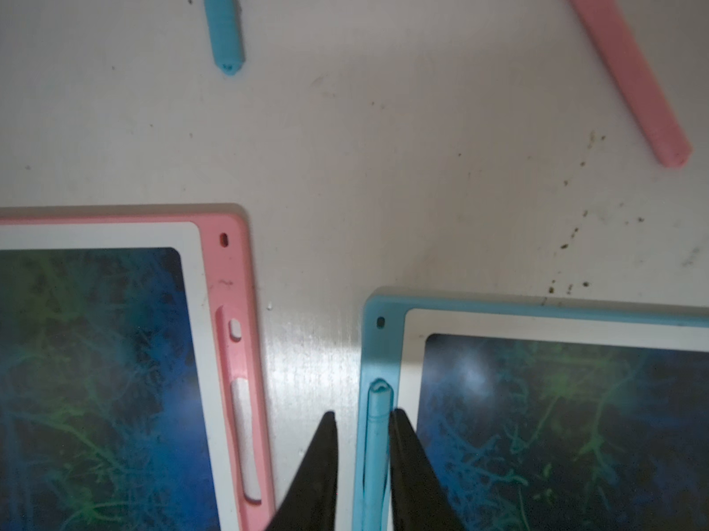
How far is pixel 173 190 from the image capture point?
0.363 feet

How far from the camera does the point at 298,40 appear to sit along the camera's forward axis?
10.0cm

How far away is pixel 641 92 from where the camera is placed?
98 millimetres

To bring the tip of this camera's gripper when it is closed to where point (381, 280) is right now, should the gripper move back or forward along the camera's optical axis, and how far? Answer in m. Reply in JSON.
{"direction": "forward", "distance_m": 0.018}

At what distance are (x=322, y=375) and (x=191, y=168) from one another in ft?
0.29

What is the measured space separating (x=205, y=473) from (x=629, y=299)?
0.612 ft

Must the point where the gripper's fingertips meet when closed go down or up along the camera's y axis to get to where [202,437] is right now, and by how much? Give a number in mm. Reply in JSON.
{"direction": "down", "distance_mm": 20}

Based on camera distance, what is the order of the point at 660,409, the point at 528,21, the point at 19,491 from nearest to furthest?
the point at 528,21, the point at 660,409, the point at 19,491

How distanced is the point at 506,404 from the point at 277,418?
94 mm

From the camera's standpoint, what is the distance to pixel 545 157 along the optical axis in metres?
0.10

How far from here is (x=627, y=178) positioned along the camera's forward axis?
0.341ft

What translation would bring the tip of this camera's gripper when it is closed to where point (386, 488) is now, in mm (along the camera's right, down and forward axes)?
(13, 41, 34)

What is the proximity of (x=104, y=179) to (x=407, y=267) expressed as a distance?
11.7cm

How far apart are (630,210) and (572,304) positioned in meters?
0.04

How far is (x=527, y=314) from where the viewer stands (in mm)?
111

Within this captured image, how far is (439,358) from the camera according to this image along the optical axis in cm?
11.6

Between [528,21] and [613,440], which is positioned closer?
[528,21]

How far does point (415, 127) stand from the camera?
0.10m

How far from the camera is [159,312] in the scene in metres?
0.12

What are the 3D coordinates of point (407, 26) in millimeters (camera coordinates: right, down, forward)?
(17, -74, 98)

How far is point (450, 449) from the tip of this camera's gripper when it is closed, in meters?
0.05

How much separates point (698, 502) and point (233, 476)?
0.20 m

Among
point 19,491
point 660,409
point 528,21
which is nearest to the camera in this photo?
point 528,21

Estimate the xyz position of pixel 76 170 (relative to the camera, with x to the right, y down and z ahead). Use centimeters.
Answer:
(-10.3, -3.3, 11.1)

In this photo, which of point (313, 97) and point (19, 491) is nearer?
point (313, 97)

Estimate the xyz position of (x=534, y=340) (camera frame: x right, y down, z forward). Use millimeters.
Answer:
(68, 26, 112)

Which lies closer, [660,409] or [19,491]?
[660,409]
